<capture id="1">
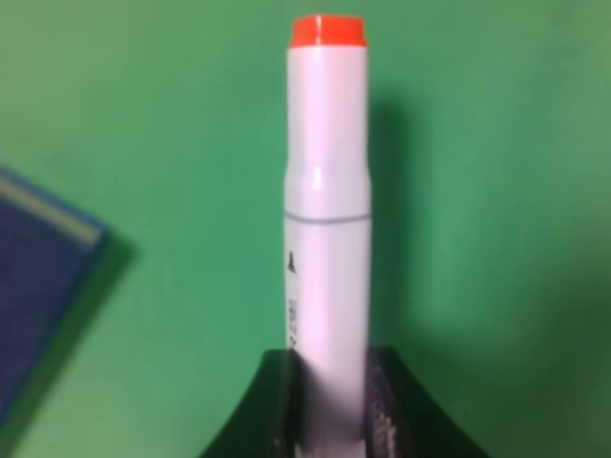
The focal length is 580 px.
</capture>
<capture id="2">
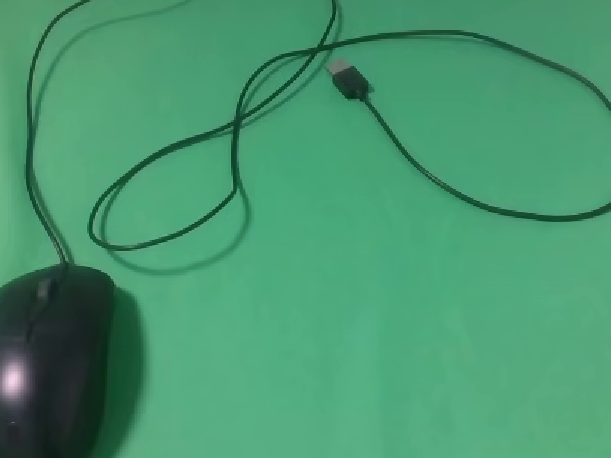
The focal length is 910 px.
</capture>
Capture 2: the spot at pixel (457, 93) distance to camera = 0.541 meters
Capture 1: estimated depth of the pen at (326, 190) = 0.107 meters
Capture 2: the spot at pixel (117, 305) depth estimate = 0.456 meters
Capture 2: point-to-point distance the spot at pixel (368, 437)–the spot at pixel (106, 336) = 0.128 meters
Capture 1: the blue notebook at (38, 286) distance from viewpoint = 0.154 meters
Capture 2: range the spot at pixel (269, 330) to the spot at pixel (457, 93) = 0.195 meters
